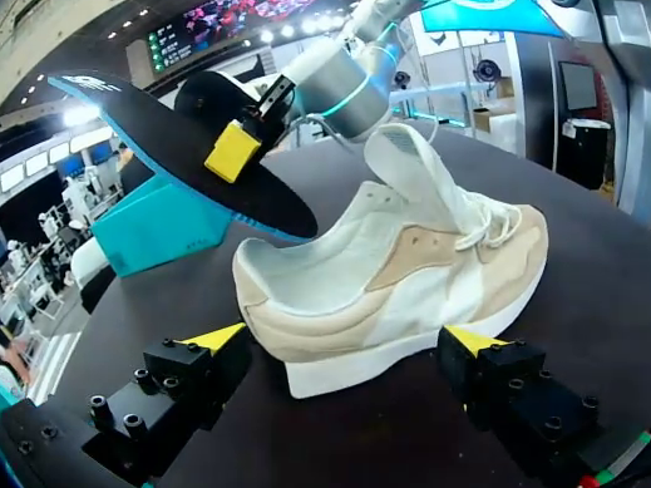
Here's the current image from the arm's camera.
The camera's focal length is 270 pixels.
Prompt: What distance is the spot at pixel (534,138) from the camera at, in feet? Round it.
Response: 5

Prompt: In this picture, how far from the camera is the spot at pixel (449,63), in feet? Round it.
Response: 10

Prompt: By what amount is the spot at pixel (261,42) deeper than the spot at pixel (464,286), in feet? Round it.
Response: 15

Prompt: How far is the spot at pixel (447,99) from where the picture was taken, in feet? Round it.
Response: 12

Prompt: The spot at pixel (334,346) closer than 0.9 feet to the lens? Write 1 for yes and 0 for no.
Response: 1

